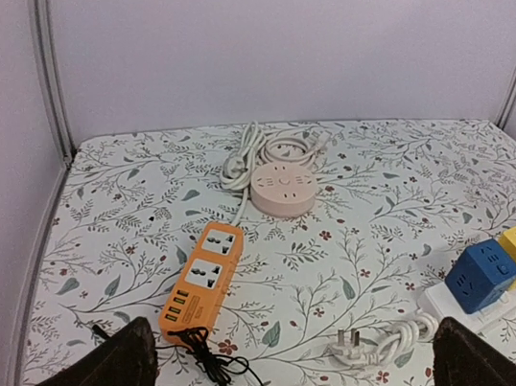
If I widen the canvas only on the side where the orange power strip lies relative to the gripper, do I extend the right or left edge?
left

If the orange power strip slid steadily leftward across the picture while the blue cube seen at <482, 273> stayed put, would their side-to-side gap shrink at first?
no

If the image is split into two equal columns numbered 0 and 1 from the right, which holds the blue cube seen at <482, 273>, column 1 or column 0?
column 0

